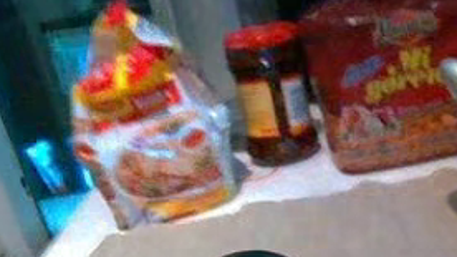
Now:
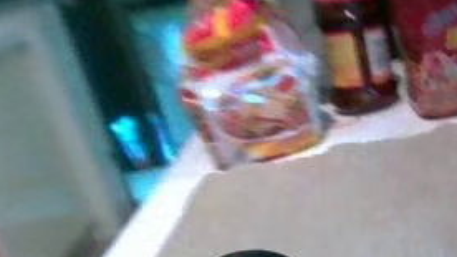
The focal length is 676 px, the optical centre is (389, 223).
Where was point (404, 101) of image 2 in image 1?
[325, 152]
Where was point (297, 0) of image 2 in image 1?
[210, 44]
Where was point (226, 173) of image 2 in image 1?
[127, 234]
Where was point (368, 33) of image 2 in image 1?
[285, 82]
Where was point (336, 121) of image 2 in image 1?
[252, 173]
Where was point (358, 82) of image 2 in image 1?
[275, 132]
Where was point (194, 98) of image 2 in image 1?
[92, 154]
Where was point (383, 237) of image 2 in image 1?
out of view
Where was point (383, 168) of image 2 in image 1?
[298, 233]
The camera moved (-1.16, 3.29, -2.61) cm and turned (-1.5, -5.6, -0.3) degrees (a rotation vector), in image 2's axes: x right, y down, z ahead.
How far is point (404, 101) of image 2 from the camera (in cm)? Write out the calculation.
Match in image 1: (325, 152)
Lens distortion: small
With the camera's turn undone = (325, 152) rotated by (1.5, 5.6, 0.3) degrees = (392, 134)
Parallax in y = 134 - 101 = 33 px
Pixels from centre = 134 - 223 = -89 px
Depth = (focal length * move down - pixels from centre * move ahead) / parallax = (676 * 3.29 - (-89) * (-2.61)) / 33 = (2224.04 - 232.29) / 33 = 1991.75 / 33 = 60.4 cm
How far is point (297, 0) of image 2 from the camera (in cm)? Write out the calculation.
Match in image 1: (210, 44)
Lens distortion: small
With the camera's turn undone = (210, 44) rotated by (1.5, 5.6, 0.3) degrees = (279, 28)
Parallax in y = 28 - 0 = 28 px
Pixels from centre = 28 - 223 = -195 px
Depth = (focal length * move down - pixels from centre * move ahead) / parallax = (676 * 3.29 - (-195) * (-2.61)) / 28 = (2224.04 - 508.95) / 28 = 1715.09 / 28 = 61.3 cm
